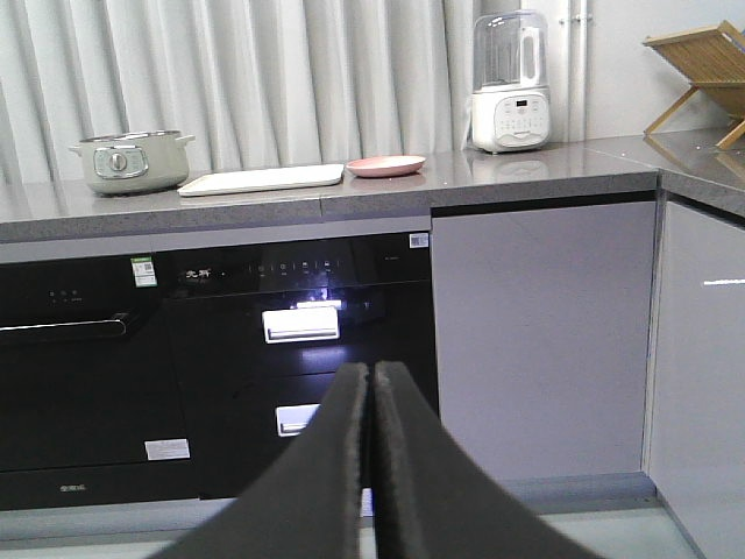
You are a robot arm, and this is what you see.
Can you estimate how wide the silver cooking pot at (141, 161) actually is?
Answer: About 139 mm, judging by the image.
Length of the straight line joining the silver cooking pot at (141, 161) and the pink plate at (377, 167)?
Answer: That's roughly 561 mm.
